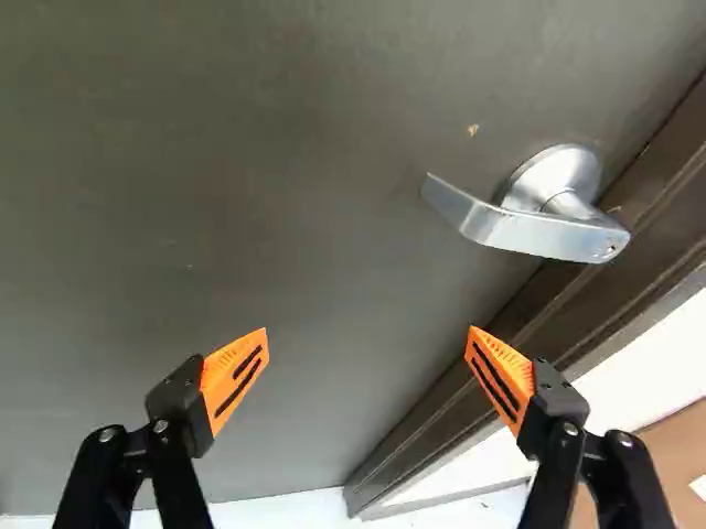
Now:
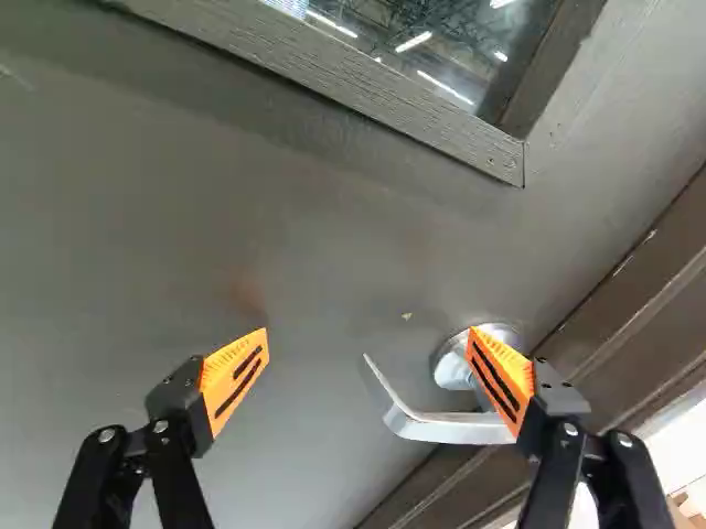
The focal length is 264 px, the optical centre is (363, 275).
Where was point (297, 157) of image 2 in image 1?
out of view
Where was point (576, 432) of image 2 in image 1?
on the gripper
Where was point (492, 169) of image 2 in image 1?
out of view
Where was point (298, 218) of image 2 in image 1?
out of view
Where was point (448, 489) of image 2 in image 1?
hidden
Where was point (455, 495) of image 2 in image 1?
hidden
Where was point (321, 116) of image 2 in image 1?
out of view
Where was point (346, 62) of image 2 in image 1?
out of view
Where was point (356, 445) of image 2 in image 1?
[409, 321]
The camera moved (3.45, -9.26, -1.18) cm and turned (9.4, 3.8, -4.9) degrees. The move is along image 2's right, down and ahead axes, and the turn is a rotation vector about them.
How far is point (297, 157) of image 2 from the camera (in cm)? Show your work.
Same point in image 1: out of view, so can't triangulate
Depth ≈ 13.3 cm
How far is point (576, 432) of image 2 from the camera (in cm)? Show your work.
Same point in image 1: it moves with the camera, so can't triangulate
Depth ≈ 10.3 cm
